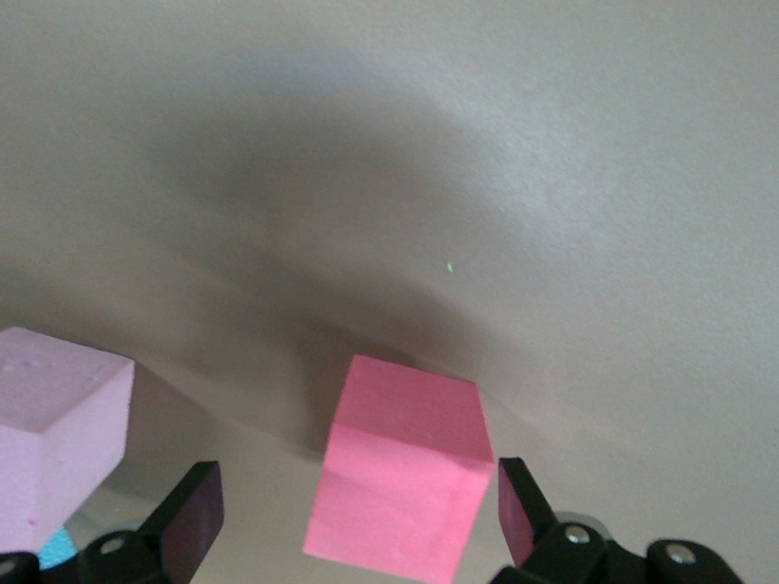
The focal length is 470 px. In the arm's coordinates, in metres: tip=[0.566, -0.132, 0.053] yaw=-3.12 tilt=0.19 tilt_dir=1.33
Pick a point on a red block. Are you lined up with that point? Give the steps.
Red block: at (403, 481)
Spot straight below the gripper: (361, 461)
Gap right in the image ≈ 0.015 m
Gap up in the image ≈ -0.008 m
Image right, in the arm's axes = (cos(yaw), sin(yaw)) = (cos(-3.12), sin(-3.12)) = (-1.000, -0.022)
Image up, in the arm's axes = (-sin(yaw), cos(yaw)) = (0.022, -1.000)
Move = gap right × image right + gap up × image up = 0.015 × (-1.000, -0.022) + (-0.008) × (0.022, -1.000) = (-0.015, 0.008) m
Target = tip + move = (0.566, -0.132) + (-0.015, 0.008) = (0.551, -0.124) m
Length of the move = √((-0.015)² + 0.008²) = 0.017 m
Lined up (within 0.02 m)? 0.017 < 0.02, so yes
